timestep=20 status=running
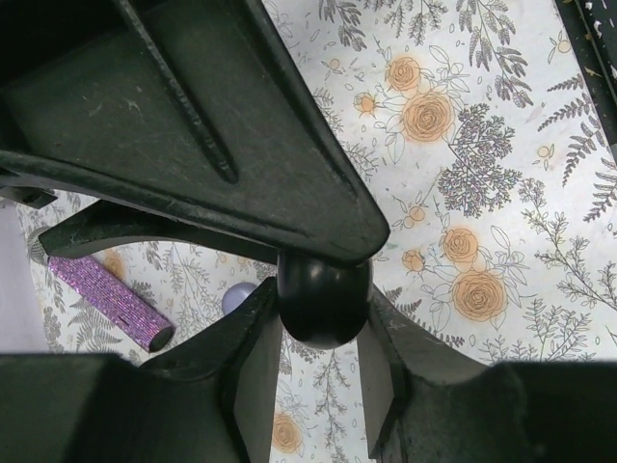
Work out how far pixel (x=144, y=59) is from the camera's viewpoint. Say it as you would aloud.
Four inches.
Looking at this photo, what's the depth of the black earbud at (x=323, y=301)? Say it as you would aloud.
Four inches.
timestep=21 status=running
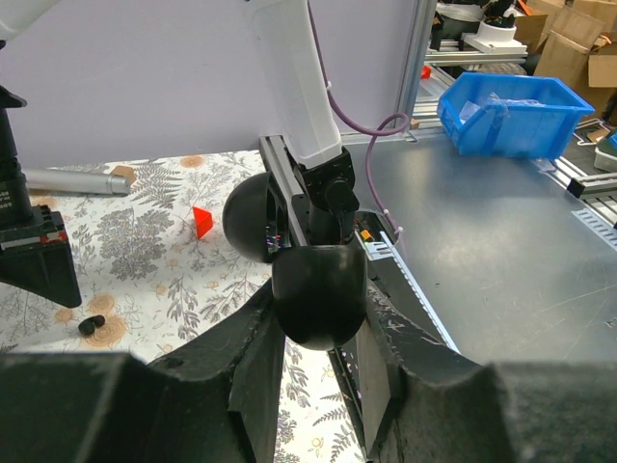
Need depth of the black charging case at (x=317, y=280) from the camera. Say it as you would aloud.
Four inches.
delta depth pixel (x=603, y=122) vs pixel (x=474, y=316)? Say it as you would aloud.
Ninety-four inches.
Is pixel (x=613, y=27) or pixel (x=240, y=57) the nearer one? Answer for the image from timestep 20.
Pixel (x=240, y=57).
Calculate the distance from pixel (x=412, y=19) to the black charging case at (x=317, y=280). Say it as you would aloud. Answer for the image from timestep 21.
Thirty-one inches.
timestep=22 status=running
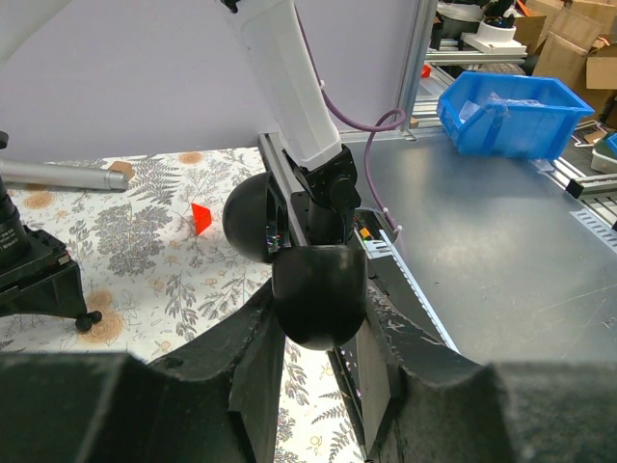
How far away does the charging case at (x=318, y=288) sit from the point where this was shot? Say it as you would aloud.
Four inches.
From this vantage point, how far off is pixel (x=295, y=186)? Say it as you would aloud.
Twenty-seven inches.
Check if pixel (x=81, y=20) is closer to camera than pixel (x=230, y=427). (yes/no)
No.
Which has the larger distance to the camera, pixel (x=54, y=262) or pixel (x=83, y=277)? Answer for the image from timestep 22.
Pixel (x=83, y=277).
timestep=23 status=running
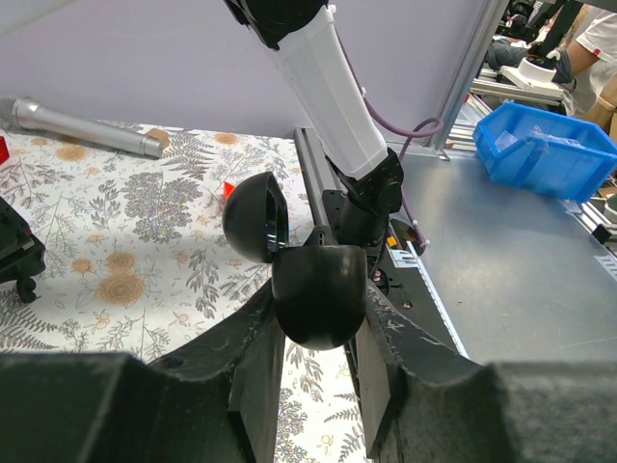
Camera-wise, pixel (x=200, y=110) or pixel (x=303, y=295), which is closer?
Pixel (x=303, y=295).
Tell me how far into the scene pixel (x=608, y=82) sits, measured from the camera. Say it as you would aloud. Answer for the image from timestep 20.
Eleven inches.
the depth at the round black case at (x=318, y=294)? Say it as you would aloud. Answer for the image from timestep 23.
Four inches.
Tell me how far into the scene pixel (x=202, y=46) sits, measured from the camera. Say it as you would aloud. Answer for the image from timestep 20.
Four inches.
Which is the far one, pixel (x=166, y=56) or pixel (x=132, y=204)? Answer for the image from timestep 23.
Pixel (x=166, y=56).
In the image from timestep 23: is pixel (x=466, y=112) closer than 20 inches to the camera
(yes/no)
No.
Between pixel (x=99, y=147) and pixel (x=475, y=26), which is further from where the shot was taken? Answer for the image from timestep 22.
Pixel (x=475, y=26).
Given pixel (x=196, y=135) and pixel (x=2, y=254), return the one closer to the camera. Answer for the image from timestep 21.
Pixel (x=2, y=254).
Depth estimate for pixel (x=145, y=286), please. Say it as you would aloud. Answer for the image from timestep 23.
Eighteen inches.
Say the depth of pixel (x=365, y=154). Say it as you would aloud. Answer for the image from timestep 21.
Thirty-one inches.
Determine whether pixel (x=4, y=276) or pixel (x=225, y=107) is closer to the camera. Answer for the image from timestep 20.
Pixel (x=225, y=107).
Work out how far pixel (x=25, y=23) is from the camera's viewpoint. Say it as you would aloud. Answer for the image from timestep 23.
Ten inches.
